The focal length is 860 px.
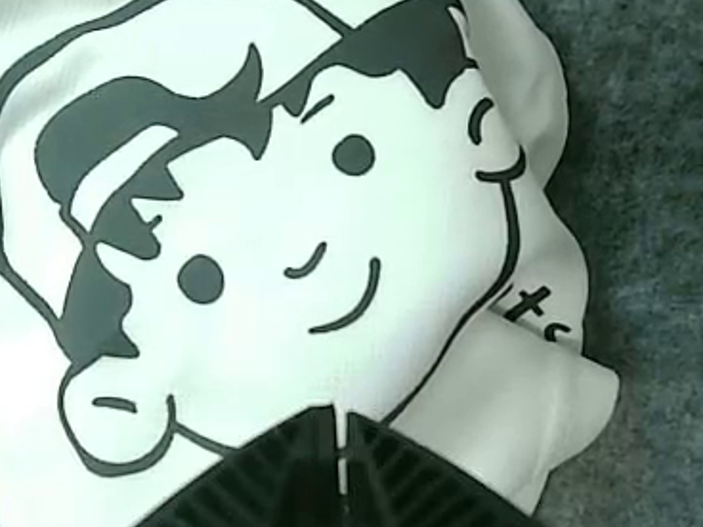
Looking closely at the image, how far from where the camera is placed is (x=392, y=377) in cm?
17.7

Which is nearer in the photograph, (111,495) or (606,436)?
(111,495)

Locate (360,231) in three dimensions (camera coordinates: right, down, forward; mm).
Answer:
(2, -7, 180)

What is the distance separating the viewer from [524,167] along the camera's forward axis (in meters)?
0.184

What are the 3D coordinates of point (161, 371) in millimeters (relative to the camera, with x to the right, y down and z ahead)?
(-41, 23, 187)

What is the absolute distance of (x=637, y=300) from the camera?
0.231m

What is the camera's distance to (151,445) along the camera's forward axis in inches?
7.32

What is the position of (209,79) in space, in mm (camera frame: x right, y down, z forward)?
(-34, -44, 211)

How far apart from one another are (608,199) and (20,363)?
154 millimetres

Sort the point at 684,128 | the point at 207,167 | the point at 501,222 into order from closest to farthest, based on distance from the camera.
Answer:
the point at 501,222 < the point at 207,167 < the point at 684,128

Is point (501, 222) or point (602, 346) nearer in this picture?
point (501, 222)

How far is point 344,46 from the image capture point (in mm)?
197

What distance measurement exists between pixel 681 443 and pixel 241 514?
0.165 meters

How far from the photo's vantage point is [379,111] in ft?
0.614

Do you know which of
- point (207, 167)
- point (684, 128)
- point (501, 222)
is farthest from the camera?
point (684, 128)

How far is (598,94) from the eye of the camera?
23.0cm

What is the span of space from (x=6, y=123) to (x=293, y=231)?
7.9 cm

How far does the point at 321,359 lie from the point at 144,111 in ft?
0.255

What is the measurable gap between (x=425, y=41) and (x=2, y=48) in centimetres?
10.5

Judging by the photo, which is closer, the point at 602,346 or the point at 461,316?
the point at 461,316

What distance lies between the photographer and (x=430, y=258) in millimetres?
176

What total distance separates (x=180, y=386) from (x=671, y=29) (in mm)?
154

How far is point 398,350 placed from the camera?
17.6 centimetres
